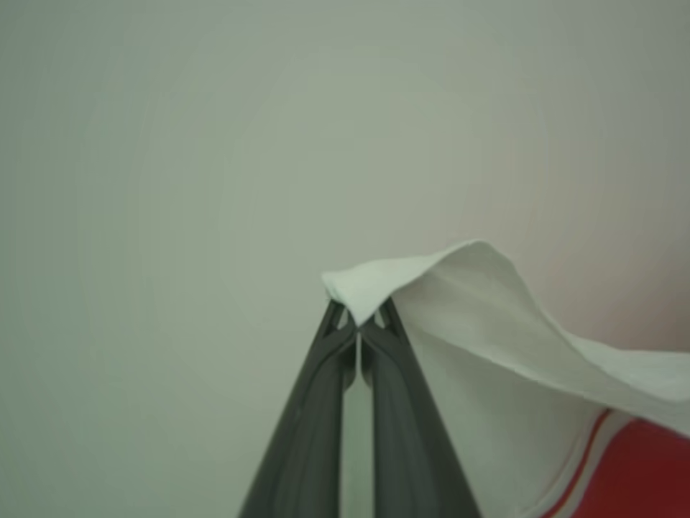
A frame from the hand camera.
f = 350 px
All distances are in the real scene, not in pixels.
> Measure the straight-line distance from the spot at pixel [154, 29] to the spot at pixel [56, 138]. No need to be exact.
Roughly 13 centimeters.
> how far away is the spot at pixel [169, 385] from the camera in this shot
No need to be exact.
Roughly 34 centimeters.
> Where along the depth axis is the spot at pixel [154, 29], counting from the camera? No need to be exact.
Roughly 30 centimeters.
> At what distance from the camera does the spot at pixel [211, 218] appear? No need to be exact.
Roughly 33 centimeters.
